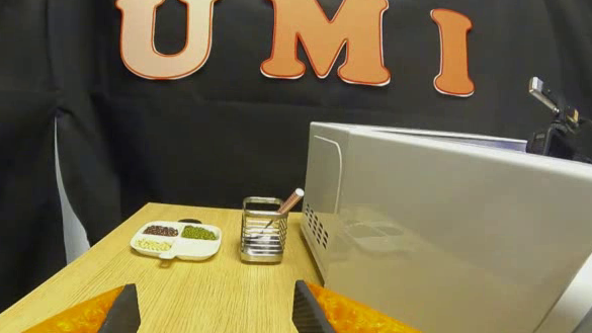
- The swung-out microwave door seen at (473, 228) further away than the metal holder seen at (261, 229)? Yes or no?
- no
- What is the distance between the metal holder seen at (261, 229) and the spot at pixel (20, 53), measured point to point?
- About 81.2 centimetres.
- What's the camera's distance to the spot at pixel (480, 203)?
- About 19.4 centimetres from the camera.
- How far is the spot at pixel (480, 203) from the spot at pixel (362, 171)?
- Somewhere around 19.1 centimetres.
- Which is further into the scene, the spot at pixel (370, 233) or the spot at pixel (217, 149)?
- The spot at pixel (217, 149) is deeper.
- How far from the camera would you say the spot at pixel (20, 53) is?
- It's roughly 58.2 centimetres from the lens.
